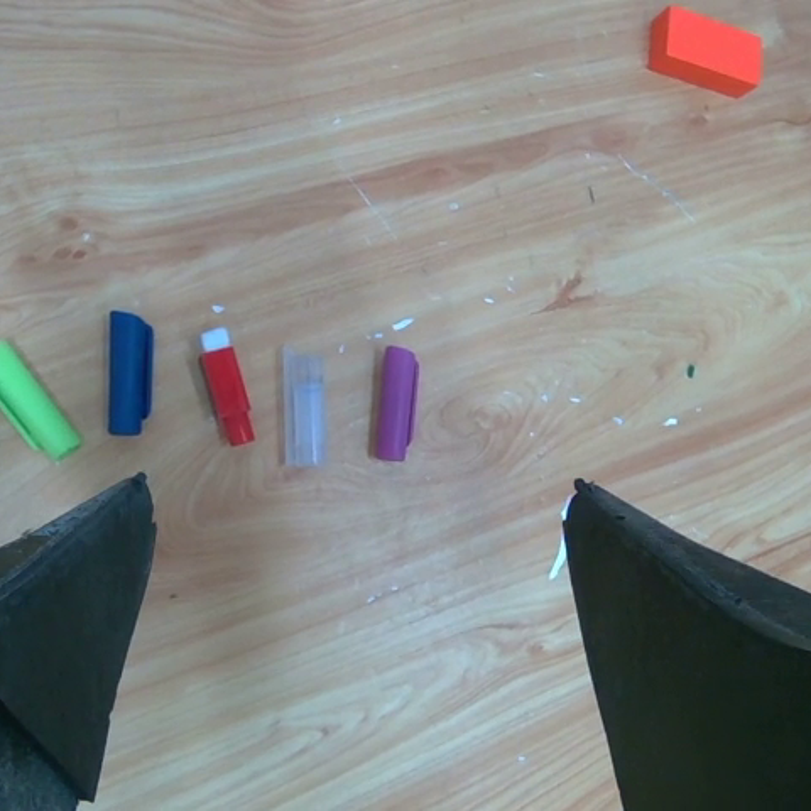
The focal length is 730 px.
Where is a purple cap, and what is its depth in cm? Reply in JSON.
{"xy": [401, 367], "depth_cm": 27.0}
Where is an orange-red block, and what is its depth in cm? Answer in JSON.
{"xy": [705, 51], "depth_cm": 32.1}
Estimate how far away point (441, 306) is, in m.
0.289
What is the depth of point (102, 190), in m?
0.258
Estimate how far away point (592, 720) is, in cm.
28.9
